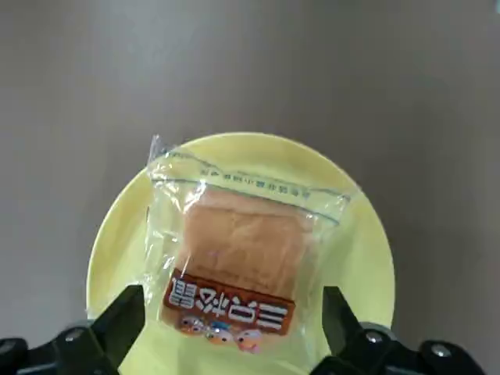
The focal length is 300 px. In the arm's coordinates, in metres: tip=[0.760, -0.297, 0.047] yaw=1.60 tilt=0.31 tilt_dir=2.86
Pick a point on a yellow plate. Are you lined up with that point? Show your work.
Yellow plate: pixel (359, 234)
Spot straight below the gripper: (235, 290)
Error right in the picture ~ 0.083 m
Error up in the picture ~ 0.030 m
Picture right, in the arm's axes = (cos(yaw), sin(yaw)) = (cos(1.60), sin(1.60)) = (-0.029, 1.000)
Picture up, in the arm's axes = (-sin(yaw), cos(yaw)) = (-1.000, -0.029)
Move = error right * picture right + error up * picture up = 0.083 * (-0.029, 1.000) + 0.030 * (-1.000, -0.029) = (-0.032, 0.082) m
Target = tip + move = (0.760, -0.297) + (-0.032, 0.082) = (0.728, -0.215) m
Length of the move = sqrt((-0.032)**2 + 0.082**2) = 0.088 m
Lined up (within 0.02 m)? 0.088 >= 0.02, so no
